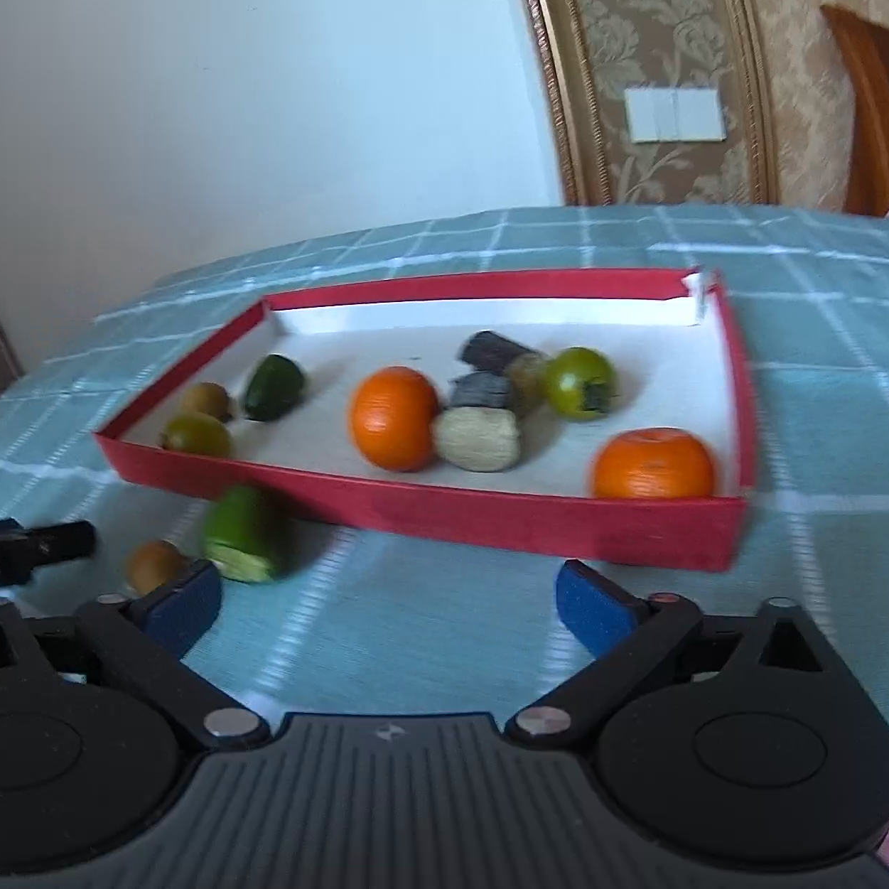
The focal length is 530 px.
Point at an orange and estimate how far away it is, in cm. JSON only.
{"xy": [395, 403], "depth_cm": 21.3}
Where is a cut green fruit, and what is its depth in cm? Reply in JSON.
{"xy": [277, 384], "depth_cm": 28.9}
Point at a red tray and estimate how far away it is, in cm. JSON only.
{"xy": [668, 329], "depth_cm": 27.6}
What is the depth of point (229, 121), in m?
0.77
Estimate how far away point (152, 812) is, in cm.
3.9
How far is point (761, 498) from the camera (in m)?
0.17
